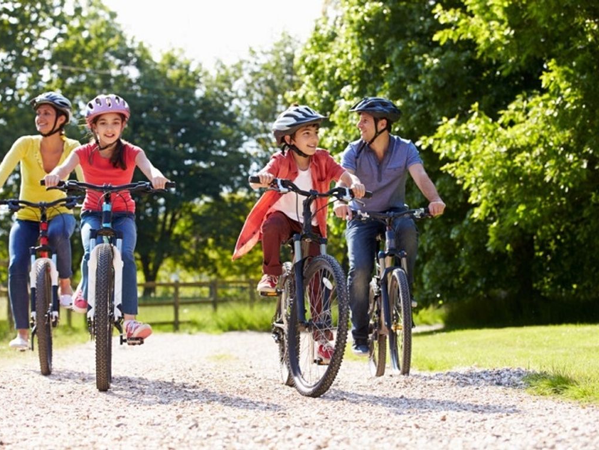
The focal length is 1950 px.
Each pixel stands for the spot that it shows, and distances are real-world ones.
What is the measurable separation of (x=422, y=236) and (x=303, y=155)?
24658mm

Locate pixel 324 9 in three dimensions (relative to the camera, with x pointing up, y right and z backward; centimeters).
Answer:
(704, 81, -6366)

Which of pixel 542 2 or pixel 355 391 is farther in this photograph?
pixel 542 2

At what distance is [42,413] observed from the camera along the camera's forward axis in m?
9.97

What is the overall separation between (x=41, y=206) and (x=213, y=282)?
38.2 metres

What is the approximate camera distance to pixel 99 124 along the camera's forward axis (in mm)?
12976

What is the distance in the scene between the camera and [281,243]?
1264 centimetres

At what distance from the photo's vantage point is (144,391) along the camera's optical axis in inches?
472

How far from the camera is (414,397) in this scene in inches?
448

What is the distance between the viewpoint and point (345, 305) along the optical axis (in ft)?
35.1

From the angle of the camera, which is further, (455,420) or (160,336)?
(160,336)

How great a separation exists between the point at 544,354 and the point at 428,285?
759 inches

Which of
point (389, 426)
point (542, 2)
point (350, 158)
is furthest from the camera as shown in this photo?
point (542, 2)

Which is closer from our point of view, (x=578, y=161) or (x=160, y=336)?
(x=578, y=161)

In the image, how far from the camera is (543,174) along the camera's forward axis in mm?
29206

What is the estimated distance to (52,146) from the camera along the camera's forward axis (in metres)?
15.0

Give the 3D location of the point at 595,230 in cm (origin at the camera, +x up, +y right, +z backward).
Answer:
(-8, 468, -3088)

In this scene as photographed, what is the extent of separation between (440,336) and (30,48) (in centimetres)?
3210

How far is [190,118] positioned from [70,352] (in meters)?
57.4

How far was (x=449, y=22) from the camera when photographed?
3331 cm

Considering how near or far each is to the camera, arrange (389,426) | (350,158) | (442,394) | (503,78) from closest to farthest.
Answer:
(389,426) < (442,394) < (350,158) < (503,78)

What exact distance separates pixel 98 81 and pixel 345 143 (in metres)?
33.3

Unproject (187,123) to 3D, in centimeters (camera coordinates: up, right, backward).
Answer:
(412, -456, -7906)
